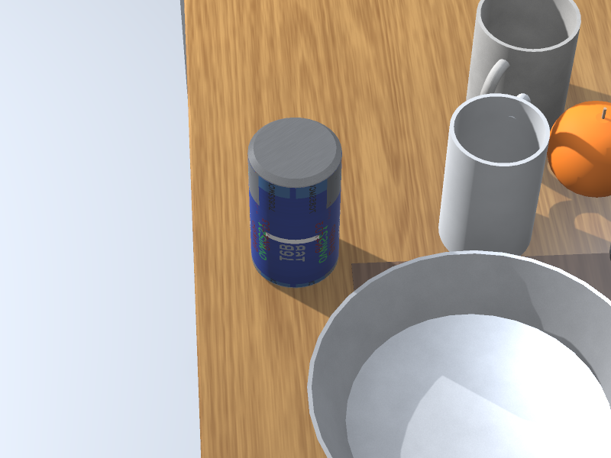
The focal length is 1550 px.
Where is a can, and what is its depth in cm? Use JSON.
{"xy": [295, 201], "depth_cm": 107.4}
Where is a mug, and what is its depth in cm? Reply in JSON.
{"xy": [522, 64], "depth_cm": 118.8}
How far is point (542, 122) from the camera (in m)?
1.111
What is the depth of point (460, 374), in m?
1.101
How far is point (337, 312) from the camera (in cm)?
108.4
